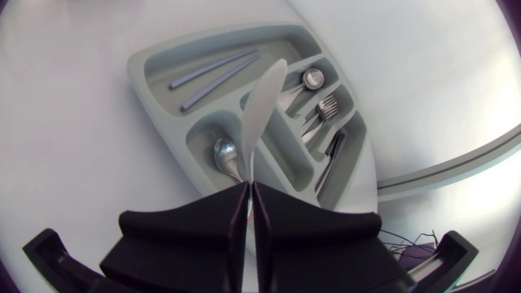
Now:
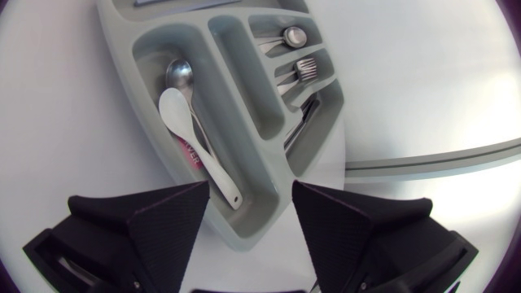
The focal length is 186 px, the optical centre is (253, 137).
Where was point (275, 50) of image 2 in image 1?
[298, 98]
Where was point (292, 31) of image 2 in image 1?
[310, 74]
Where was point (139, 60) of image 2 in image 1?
[190, 144]
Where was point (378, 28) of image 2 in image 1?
[388, 43]
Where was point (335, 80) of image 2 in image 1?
[356, 113]
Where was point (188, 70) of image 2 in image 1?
[231, 148]
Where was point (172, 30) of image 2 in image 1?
[212, 116]
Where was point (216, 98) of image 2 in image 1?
[257, 165]
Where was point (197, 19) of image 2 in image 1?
[231, 103]
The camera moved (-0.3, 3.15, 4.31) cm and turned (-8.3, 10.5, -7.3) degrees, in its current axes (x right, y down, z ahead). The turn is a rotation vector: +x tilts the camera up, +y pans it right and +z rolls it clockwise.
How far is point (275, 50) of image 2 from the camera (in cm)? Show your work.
Match in image 1: (298, 98)
Lens distortion: too large to triangulate
Estimated depth ~ 26.9 cm
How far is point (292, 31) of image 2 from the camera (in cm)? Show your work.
Match in image 1: (310, 74)
Lens distortion: too large to triangulate
Estimated depth ~ 29.2 cm
